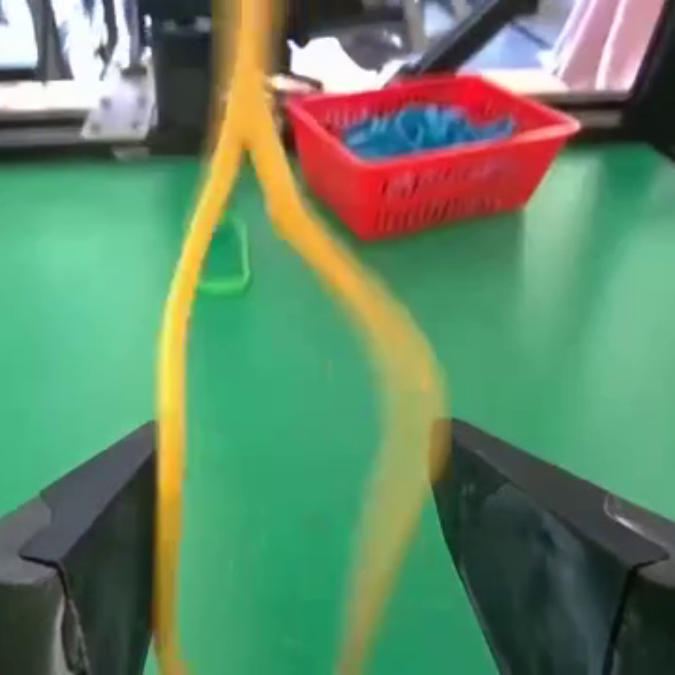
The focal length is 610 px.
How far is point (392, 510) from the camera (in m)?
0.230
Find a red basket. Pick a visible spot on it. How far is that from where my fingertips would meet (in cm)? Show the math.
Where the fingertips would meet: pixel (304, 450), depth ≈ 11.0 cm
Red basket: pixel (402, 195), depth ≈ 34.4 cm
Forward = object depth - fingertip depth = 34.4 - 11.0 = 23.4 cm
Right of the fingertips ≈ 7.7 cm
Down from the fingertips ≈ -10.3 cm
Total distance = √(forward² + right² + down²) = √(23.4² + 7.7² + (-10.3)²) = 26.7 cm
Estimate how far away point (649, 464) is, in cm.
24.4
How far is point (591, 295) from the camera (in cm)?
32.9
